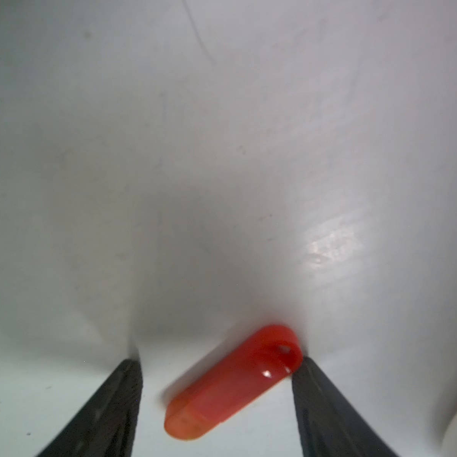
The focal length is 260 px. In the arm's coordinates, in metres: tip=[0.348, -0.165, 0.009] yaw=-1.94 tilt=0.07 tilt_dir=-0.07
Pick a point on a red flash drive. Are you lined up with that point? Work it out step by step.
Red flash drive: at (234, 385)
Spot straight below the gripper: (221, 370)
Gap right in the picture ~ 0.004 m
Gap up in the picture ~ 0.000 m
Picture right, in the arm's axes = (cos(yaw), sin(yaw)) = (cos(-1.94), sin(-1.94)) = (-0.361, -0.933)
Picture up, in the arm's axes = (-sin(yaw), cos(yaw)) = (0.933, -0.361)
Move = gap right * picture right + gap up * picture up = 0.004 * (-0.361, -0.933) + 0.000 * (0.933, -0.361) = (-0.001, -0.004) m
Target = tip + move = (0.348, -0.165) + (-0.001, -0.004) = (0.347, -0.169) m
Distance to move = sqrt((-0.001)**2 + (-0.004)**2) = 0.004 m
Lined up (within 0.02 m)? 0.004 < 0.02, so yes
